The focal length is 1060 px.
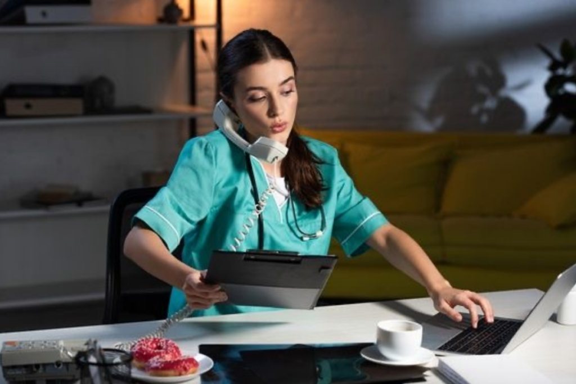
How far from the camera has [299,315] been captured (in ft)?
7.18

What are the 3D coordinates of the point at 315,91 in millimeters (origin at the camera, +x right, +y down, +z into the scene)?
(135, -489, 5125)

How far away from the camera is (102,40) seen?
4.75 meters

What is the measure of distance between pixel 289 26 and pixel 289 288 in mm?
3259

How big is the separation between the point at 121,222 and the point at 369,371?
2.64ft

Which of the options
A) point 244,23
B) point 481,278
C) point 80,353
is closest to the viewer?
point 80,353

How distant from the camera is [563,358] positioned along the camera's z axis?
6.42 ft

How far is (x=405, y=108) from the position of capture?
5.32 meters

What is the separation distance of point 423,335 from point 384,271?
83.2 inches

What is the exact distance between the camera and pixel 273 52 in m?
2.18

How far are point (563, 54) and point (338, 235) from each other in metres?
2.87

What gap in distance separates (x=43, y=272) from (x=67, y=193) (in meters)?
0.47

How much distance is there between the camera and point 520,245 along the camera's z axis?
4.20m

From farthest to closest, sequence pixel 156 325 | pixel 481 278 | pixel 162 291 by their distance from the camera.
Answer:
1. pixel 481 278
2. pixel 162 291
3. pixel 156 325

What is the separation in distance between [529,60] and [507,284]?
1.72m

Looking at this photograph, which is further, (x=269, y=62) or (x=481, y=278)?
(x=481, y=278)

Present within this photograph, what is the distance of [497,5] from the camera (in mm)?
5391

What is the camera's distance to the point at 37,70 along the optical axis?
466cm

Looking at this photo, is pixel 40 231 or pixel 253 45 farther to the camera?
pixel 40 231

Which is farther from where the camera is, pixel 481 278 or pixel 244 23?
pixel 244 23

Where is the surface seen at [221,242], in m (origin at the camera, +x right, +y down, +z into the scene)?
(-0.14, 0.11, 2.28)

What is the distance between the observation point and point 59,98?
447 cm

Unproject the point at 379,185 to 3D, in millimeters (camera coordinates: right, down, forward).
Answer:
(395, -29, 4562)
